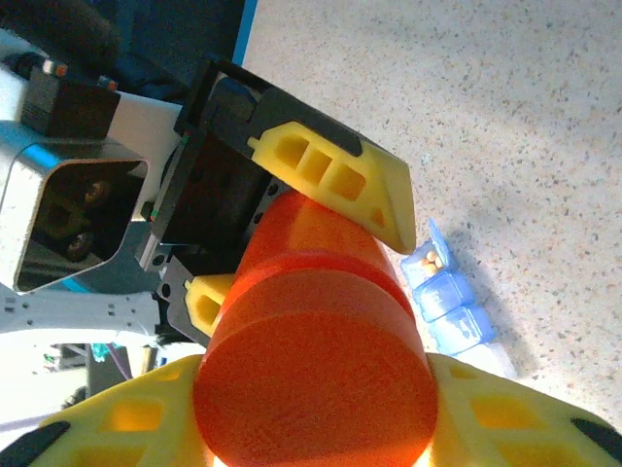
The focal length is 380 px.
> what is distance of point <483, 285> to the camera
[cm] Answer in a sentence.
The distance between the camera and point <483, 285> comes out to 28.3 centimeters.
> Distance of the cap located at <317, 390> from the lens? [cm] Answer in a sentence.
The camera is separated from the cap located at <317, 390> by 7.3 centimeters.
> What distance separates point <227, 346> from the camera? [cm] Answer in a sentence.
The distance between the camera and point <227, 346> comes out to 7.2 centimeters.
> Say which is more distant from the camera: point <15, 187> or point <586, 209>. Answer in a sentence.
As for point <15, 187> and point <586, 209>, the farther away is point <586, 209>.
> What is the distance between the camera and point <96, 220>? [cm] Answer in a sentence.
By my estimate, point <96, 220> is 11.8 centimeters from the camera.
> Find the real distance, not the image one, between the cap located at <317, 390> and point <227, 346>. [cm] Answer in a sentence.
The Euclidean distance from the cap located at <317, 390> to point <227, 346> measures 1.9 centimeters.
